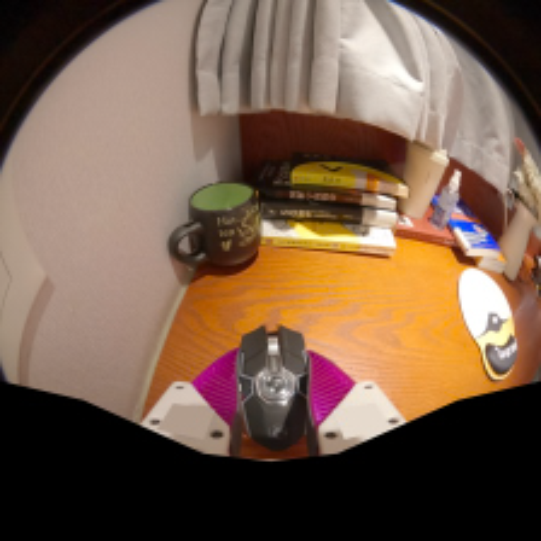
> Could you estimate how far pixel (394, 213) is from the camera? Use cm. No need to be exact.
~29cm
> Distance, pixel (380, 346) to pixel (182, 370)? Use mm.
~221mm
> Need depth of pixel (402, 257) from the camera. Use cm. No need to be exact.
~31cm
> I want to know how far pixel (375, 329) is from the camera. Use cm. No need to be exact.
~22cm
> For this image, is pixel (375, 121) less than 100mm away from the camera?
Nope
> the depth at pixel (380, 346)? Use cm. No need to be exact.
~21cm
